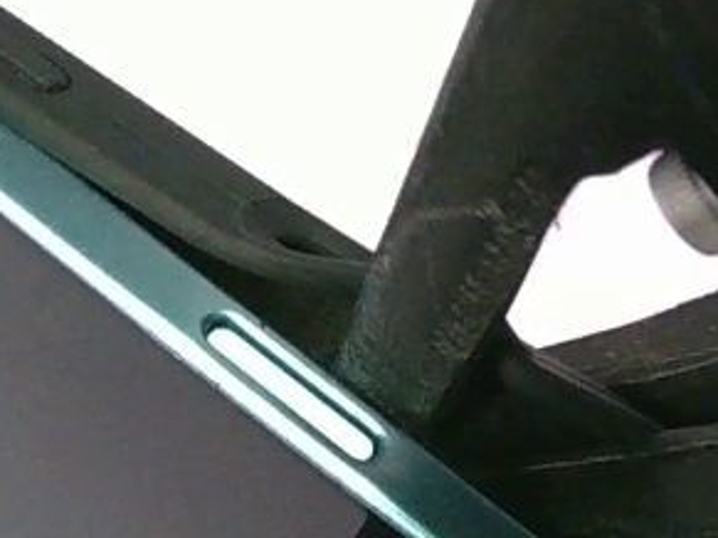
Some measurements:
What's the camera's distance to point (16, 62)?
It's about 9.9 centimeters away.

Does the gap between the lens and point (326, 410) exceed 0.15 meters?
No

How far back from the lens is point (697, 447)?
Close to 8.9 centimeters.

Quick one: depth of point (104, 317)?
I'd estimate 9.4 centimeters.

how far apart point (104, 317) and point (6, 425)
The distance is about 3.1 centimeters.

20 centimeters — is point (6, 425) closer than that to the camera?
Yes

